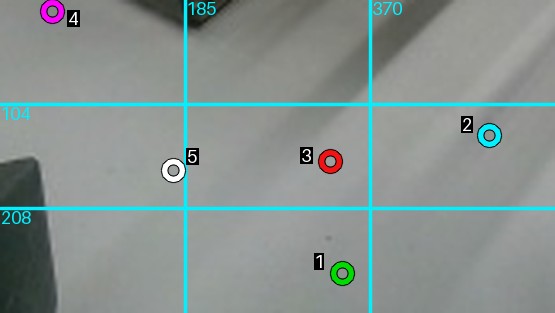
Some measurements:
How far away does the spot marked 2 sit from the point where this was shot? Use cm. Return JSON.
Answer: {"result_cm": 15.2}
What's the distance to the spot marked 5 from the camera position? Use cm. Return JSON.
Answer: {"result_cm": 15.5}
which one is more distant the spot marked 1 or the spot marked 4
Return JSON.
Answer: {"result": "spot marked 4"}
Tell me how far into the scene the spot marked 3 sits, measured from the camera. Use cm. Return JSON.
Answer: {"result_cm": 15.2}
